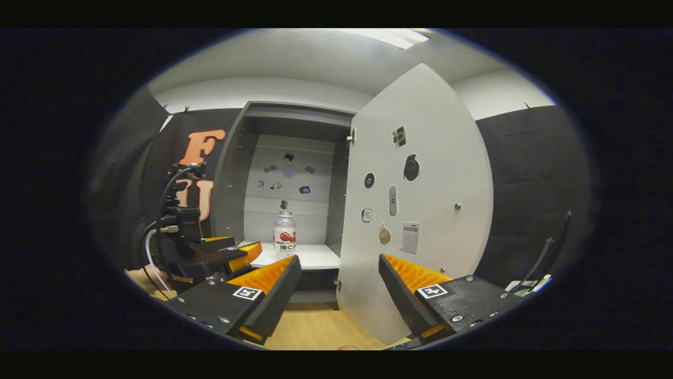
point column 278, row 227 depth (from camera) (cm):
42.4
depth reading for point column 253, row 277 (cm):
9.6
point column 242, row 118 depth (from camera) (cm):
36.1
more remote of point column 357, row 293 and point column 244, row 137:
point column 244, row 137
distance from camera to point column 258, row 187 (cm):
65.0
